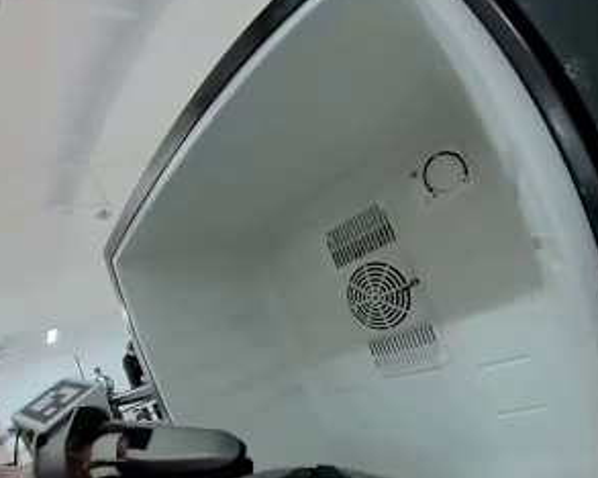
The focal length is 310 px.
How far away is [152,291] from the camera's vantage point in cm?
35.8

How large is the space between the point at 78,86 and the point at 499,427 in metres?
3.730

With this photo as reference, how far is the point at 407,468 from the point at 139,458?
361 millimetres

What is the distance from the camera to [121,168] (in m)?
3.774

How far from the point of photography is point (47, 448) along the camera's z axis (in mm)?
147

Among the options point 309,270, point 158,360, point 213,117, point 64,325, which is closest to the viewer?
point 213,117

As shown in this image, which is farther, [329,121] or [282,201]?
[282,201]

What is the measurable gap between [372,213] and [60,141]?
12.823ft

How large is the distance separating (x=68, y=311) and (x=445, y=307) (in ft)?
17.363

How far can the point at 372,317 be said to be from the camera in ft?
1.213

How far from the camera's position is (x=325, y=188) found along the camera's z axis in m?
0.363

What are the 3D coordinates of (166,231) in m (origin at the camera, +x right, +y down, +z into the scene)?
(-0.138, -0.011, 0.318)

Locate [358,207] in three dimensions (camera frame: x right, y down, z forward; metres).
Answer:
(0.071, -0.040, 0.378)

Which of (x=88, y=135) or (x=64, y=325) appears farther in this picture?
(x=64, y=325)

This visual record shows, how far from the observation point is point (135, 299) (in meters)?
0.340

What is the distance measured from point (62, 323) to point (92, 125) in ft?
9.684

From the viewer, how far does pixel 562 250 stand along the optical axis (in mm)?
93

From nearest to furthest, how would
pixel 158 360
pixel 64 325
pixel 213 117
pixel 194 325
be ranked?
pixel 213 117
pixel 158 360
pixel 194 325
pixel 64 325

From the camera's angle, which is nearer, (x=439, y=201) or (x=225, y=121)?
(x=225, y=121)

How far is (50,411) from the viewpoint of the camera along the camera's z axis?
0.575 feet

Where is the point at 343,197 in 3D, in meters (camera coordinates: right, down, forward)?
(0.055, -0.053, 0.387)

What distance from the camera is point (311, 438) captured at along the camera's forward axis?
1.344ft

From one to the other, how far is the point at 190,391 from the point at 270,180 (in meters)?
0.257
